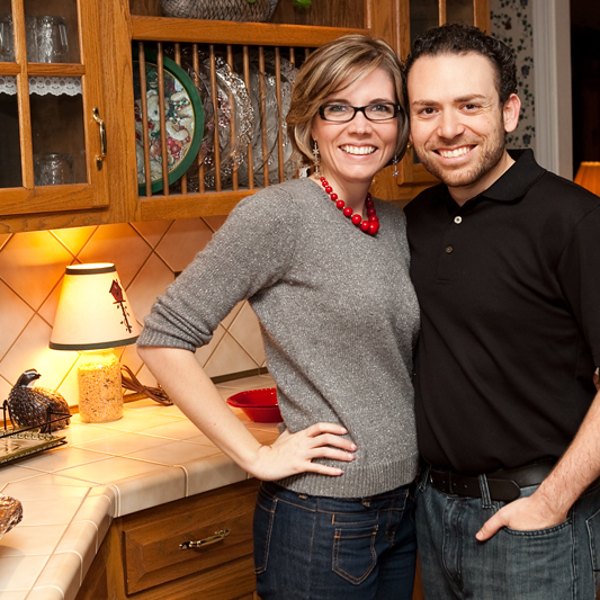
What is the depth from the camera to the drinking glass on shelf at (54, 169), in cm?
186.2
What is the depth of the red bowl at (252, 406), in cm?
222.3
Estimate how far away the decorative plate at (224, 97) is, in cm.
221.7
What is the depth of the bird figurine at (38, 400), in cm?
210.0
